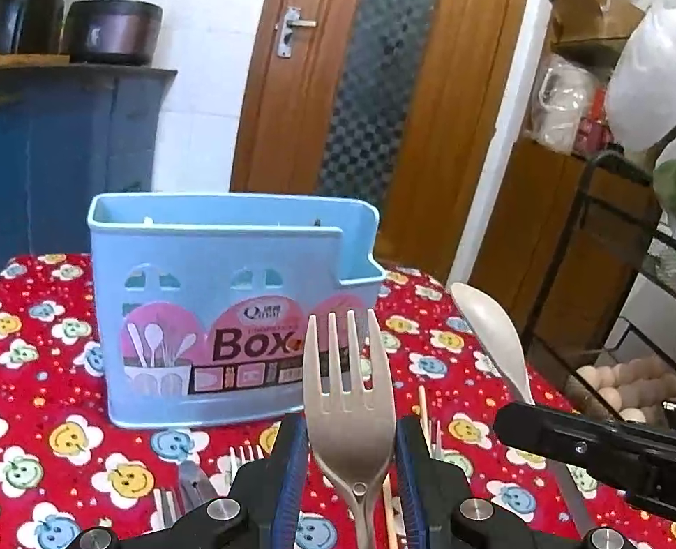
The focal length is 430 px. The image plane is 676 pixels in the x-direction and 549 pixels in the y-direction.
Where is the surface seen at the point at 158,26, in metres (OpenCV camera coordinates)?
(-0.562, -0.785, 1.103)

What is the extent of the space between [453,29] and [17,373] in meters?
1.528

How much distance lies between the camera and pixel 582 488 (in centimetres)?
26.5

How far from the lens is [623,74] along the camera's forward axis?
616 millimetres

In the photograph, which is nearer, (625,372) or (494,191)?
(625,372)

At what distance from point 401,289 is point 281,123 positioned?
103.7 cm

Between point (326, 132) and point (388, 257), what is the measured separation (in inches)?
20.58

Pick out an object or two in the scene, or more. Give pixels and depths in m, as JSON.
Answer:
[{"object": "cream spoon", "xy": [493, 331], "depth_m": 0.172}, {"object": "light blue utensil box", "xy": [224, 320], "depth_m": 0.243}, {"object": "pale plastic fork", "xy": [347, 404], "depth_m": 0.121}]

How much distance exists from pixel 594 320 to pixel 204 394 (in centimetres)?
85.3

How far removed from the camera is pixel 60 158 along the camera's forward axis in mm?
783

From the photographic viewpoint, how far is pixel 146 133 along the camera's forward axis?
4.228 feet

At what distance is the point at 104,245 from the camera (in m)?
0.203

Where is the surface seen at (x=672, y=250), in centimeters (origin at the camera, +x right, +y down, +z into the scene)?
(38.6, -3.9, 39.0)

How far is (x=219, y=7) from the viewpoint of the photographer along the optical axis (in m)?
1.234

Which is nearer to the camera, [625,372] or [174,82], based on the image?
[625,372]

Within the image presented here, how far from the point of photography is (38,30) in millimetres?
715

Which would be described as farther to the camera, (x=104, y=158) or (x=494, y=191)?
(x=494, y=191)

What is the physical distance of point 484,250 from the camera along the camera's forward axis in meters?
1.443
